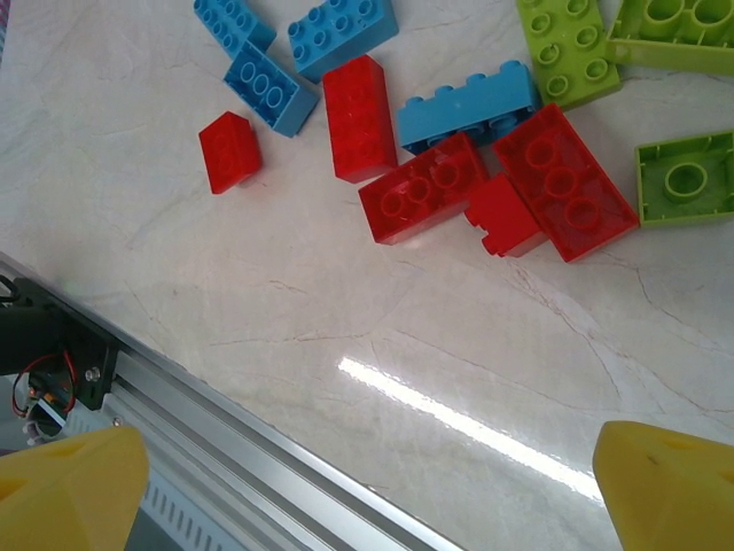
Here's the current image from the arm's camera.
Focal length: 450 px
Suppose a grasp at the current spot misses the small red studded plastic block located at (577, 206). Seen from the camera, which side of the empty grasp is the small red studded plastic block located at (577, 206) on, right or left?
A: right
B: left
A: right

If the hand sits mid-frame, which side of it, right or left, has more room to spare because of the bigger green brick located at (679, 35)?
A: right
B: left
B: left

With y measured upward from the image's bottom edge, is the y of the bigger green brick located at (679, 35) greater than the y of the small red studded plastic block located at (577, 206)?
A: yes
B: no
A: yes

